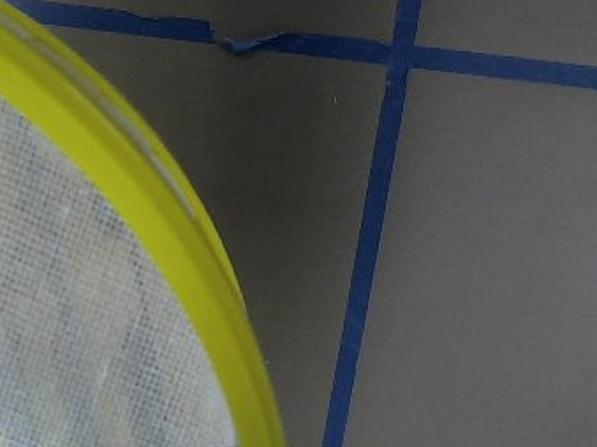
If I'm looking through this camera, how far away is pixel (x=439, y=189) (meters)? 0.385
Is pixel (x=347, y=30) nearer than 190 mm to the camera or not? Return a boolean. False
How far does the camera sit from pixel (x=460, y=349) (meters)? 0.408
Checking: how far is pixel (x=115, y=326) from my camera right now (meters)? 0.169
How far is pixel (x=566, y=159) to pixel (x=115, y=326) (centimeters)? 27.6
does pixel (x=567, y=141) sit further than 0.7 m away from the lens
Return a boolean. False
